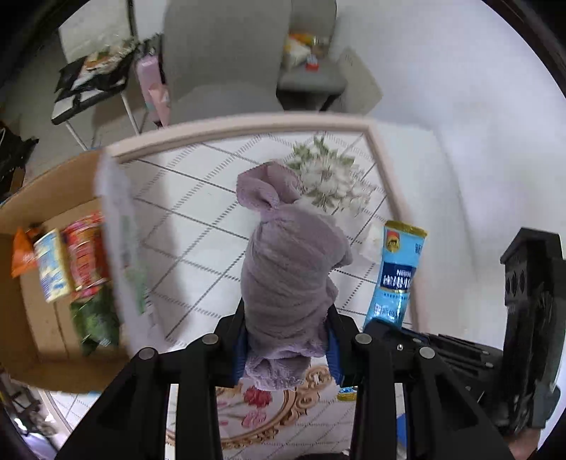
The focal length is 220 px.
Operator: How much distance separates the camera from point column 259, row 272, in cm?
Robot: ~8.5 cm
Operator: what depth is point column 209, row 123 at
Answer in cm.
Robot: ~29.4 cm
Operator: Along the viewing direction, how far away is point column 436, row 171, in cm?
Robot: ~45.0 cm
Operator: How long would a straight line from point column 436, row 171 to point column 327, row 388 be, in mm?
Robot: ~562 mm
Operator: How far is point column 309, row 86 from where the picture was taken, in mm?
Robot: ~753 mm
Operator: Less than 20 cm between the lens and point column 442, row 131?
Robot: no
